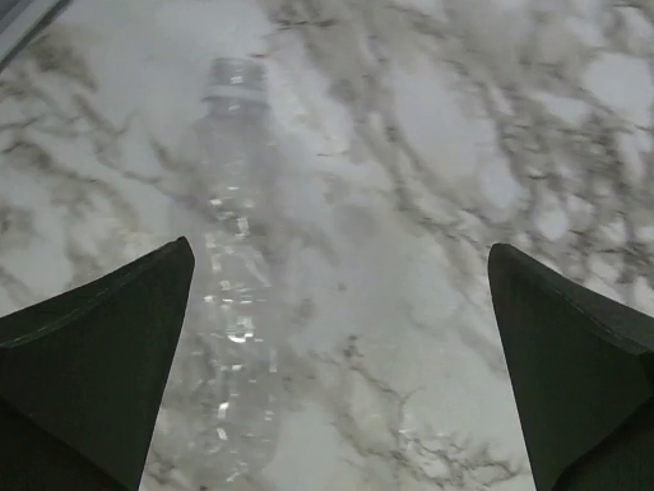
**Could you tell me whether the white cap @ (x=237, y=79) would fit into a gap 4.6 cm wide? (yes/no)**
yes

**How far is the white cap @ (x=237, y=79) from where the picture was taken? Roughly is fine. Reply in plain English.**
It's roughly 29 cm from the lens.

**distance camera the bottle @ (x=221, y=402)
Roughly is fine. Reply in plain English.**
The depth is 30 cm.

